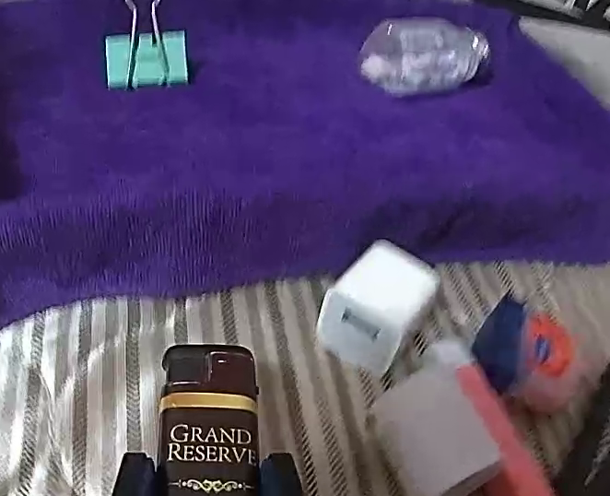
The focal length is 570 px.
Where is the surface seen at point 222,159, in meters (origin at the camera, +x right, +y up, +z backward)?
(-0.034, 0.038, -0.234)

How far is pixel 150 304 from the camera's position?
0.179 meters

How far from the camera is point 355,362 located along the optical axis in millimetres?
175

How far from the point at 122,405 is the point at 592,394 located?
161mm

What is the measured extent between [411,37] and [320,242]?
0.158 metres

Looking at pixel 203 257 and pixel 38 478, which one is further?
pixel 203 257

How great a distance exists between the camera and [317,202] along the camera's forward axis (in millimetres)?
174

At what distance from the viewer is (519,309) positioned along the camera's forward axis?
179 millimetres

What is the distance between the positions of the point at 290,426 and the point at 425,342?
5.8 cm

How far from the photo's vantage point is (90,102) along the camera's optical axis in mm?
254

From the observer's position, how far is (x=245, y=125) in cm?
25.5

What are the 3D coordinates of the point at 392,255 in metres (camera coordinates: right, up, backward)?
(0.028, -0.002, -0.178)

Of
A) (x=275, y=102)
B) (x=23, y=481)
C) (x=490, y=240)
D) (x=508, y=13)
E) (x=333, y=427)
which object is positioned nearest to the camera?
(x=23, y=481)

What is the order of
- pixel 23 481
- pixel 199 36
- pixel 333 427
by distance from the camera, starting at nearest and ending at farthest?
pixel 23 481 < pixel 333 427 < pixel 199 36

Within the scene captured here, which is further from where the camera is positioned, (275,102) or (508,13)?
(508,13)

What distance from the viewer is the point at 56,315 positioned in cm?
17.0

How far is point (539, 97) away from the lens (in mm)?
317

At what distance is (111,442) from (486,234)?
147 mm

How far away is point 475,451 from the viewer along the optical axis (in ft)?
0.438

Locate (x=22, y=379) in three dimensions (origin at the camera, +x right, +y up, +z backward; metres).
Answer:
(-0.084, -0.038, -0.151)

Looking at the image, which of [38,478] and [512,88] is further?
[512,88]

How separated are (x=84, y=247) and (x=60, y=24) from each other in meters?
0.187

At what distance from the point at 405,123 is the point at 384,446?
0.181m
